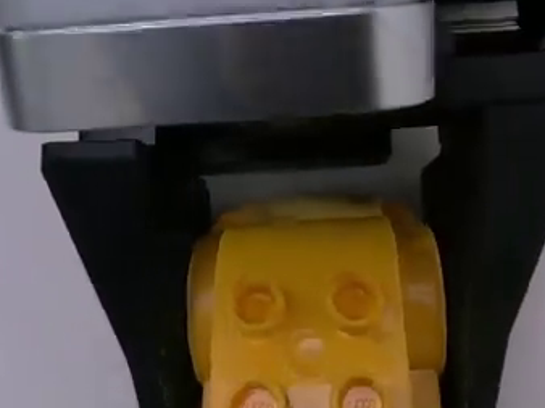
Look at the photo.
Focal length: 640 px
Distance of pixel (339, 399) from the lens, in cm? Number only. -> 10.2
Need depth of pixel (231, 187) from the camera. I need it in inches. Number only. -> 7.1
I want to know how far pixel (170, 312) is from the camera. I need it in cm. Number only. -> 12.1
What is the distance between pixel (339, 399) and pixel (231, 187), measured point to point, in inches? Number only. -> 3.5
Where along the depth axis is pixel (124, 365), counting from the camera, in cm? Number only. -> 16.3
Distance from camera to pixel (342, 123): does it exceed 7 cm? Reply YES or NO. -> YES
